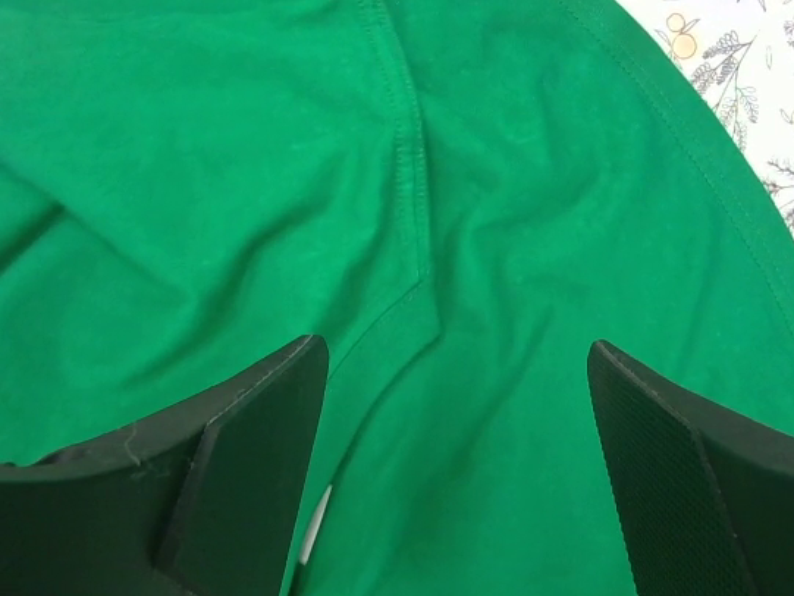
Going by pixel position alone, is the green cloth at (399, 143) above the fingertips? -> yes
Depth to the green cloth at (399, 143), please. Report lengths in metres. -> 0.213
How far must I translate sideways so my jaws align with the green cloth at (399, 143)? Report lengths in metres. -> 0.021 to the left
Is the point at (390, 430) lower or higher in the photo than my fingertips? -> lower
